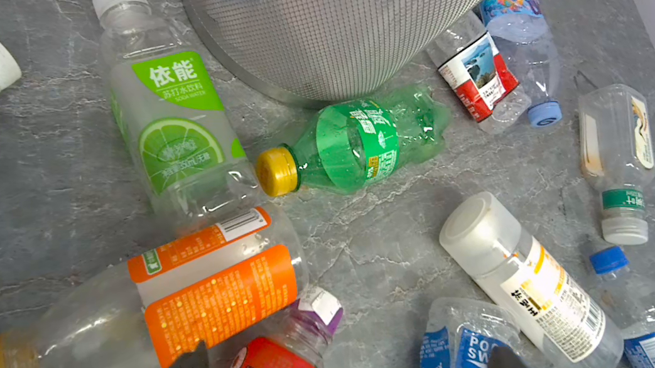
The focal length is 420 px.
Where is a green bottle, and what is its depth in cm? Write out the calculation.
Pixel: (365, 136)
Edge pixels: (336, 104), (371, 183)
Apparent size = sqrt((371 - 336)^2 + (183 - 104)^2) = 86 px
Real size: about 5.8 cm
Distance from the camera = focal length * real size / apparent size = 420 * 5.8 / 86 = 28.3 cm
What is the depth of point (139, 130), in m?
0.238
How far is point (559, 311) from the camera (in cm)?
32.2
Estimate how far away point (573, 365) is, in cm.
33.2
